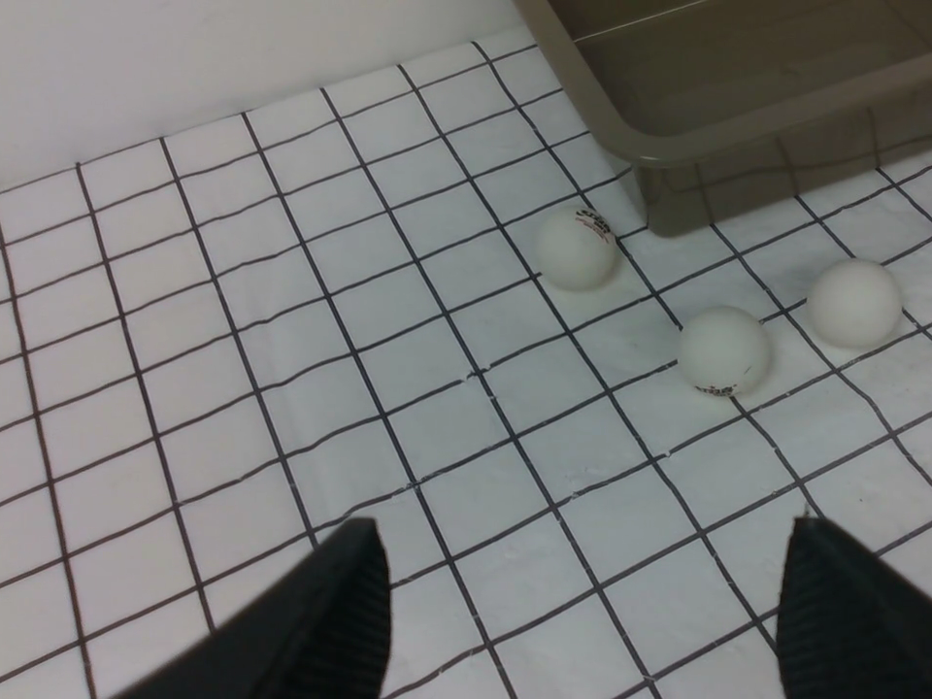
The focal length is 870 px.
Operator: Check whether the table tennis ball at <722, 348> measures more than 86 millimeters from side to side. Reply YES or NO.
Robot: NO
